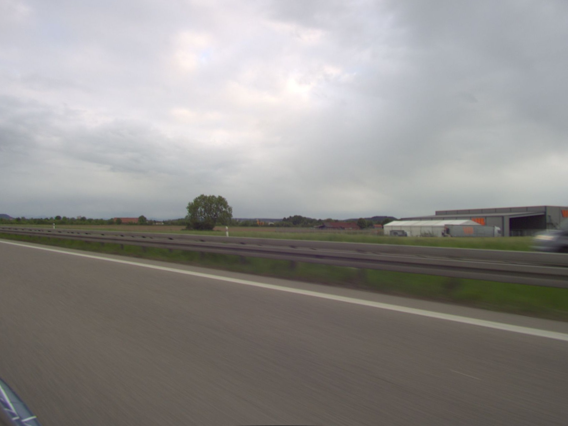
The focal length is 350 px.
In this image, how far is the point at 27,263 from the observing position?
11.9m

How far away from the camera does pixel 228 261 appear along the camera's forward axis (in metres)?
11.2

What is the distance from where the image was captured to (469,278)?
6.58 m

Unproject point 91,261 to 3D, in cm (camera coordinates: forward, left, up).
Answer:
(1267, 693, -169)

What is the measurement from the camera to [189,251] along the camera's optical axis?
11784 millimetres

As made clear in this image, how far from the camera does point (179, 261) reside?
466 inches

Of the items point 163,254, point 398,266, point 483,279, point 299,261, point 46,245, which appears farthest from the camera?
point 46,245

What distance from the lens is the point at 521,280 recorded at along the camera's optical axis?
19.0 ft

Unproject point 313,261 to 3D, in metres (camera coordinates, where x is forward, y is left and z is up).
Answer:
(8.49, -0.71, -1.12)

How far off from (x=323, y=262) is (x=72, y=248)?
14.8m

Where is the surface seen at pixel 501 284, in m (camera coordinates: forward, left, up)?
(6.34, -3.87, -1.24)

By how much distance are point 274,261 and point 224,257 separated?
1.65 meters

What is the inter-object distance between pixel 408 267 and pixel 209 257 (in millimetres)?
6895

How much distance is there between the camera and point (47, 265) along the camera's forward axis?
37.0 ft

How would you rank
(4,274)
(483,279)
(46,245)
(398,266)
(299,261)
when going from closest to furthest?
1. (483,279)
2. (398,266)
3. (299,261)
4. (4,274)
5. (46,245)

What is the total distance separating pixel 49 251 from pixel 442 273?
17647 mm

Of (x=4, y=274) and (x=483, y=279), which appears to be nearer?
(x=483, y=279)

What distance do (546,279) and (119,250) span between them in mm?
15195

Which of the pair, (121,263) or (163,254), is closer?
(121,263)

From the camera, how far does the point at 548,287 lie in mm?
6079

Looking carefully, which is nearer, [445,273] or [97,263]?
[445,273]

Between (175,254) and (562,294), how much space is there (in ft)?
36.5

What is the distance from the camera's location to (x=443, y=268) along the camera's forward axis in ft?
21.6
